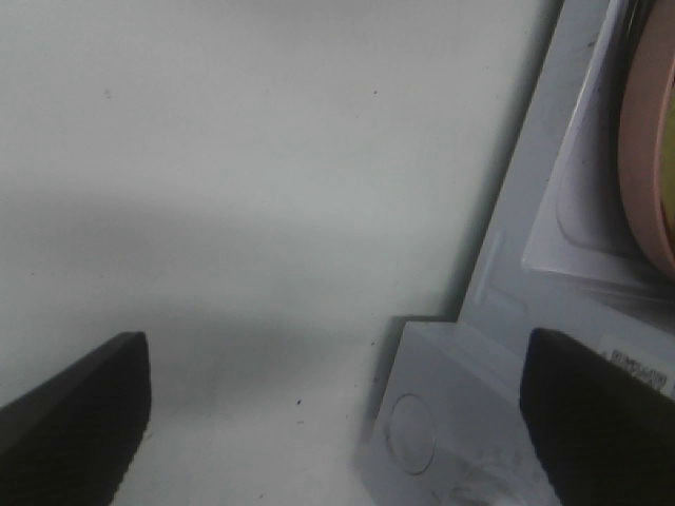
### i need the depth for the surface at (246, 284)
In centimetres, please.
25.0

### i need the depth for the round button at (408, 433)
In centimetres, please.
26.1

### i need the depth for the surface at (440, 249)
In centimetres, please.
29.6

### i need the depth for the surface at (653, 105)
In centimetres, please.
22.4

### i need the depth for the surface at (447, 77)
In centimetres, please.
26.7

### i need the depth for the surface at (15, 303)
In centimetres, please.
20.8

